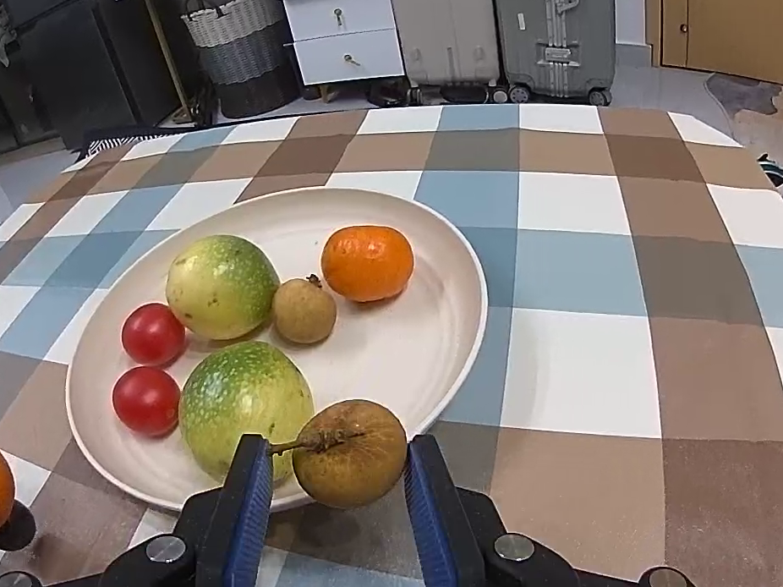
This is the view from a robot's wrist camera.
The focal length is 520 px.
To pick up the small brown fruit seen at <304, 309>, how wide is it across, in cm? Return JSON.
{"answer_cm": 2.8}
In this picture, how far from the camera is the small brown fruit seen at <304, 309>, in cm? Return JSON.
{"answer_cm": 22.3}
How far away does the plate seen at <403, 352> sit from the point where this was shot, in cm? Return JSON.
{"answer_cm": 22.2}
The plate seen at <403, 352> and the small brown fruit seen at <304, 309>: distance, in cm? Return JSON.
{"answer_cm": 4.6}
